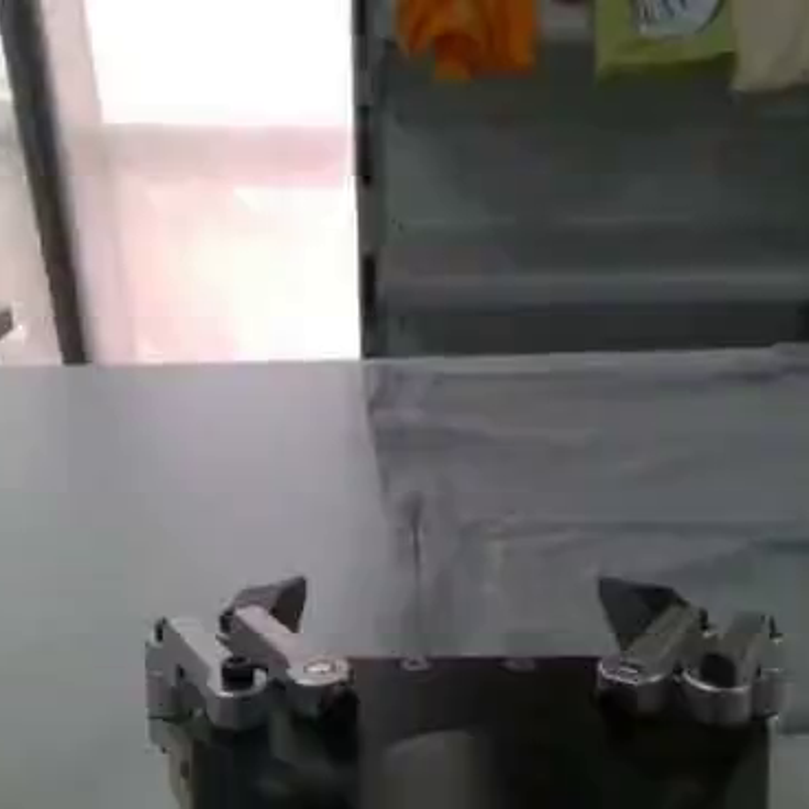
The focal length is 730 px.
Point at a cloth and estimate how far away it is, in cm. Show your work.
Position in the image: (475, 34)
Edges: (399, 40), (535, 40)
Size in the image = 535 - 399 = 136 px
Real size ≈ 18.0 cm
Depth = focal length * real size / size in the image = 730 * 18.0 / 136 = 96.6 cm
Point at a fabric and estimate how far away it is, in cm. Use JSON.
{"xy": [801, 38], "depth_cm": 98.6}
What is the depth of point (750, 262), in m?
1.186
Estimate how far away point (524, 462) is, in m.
0.404
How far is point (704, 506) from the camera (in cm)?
36.0
